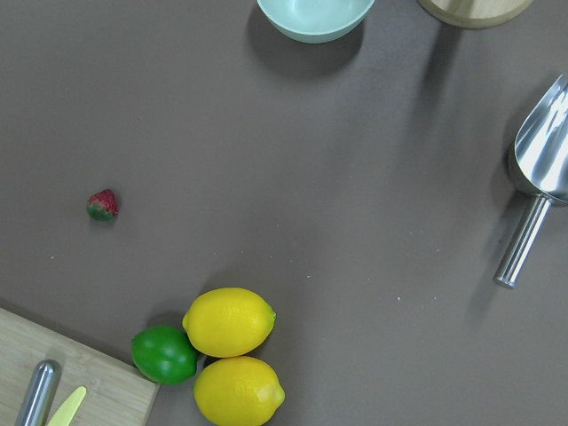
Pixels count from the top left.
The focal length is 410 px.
### Which is farther from the spot the photo was taken from, point (388, 93) or point (237, 321)? Reply in plain English.
The more distant is point (388, 93).

### How far is it from point (477, 69) over to point (425, 205)? Reply in plain English.
Approximately 16.2 cm.

### Checking: how far is point (295, 373) from point (237, 321)? Reply in plain English.
Estimated: 9.8 cm.

